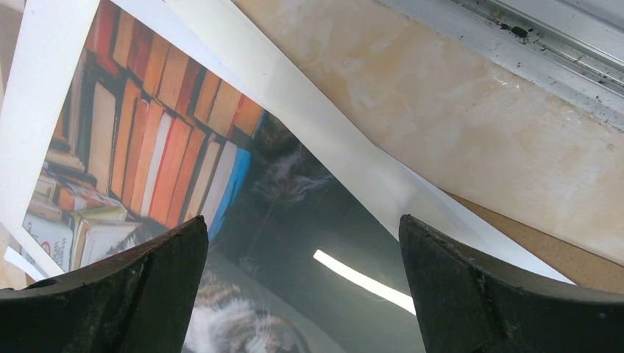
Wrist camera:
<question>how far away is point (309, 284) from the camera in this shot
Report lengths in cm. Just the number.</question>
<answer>18.5</answer>
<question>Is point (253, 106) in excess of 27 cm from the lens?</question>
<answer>no</answer>
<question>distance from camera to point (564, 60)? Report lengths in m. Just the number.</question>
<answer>0.125</answer>
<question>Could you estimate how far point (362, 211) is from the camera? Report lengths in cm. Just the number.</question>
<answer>15.9</answer>
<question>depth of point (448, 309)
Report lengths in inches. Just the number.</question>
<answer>3.9</answer>
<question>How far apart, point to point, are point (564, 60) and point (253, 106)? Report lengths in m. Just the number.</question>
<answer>0.137</answer>
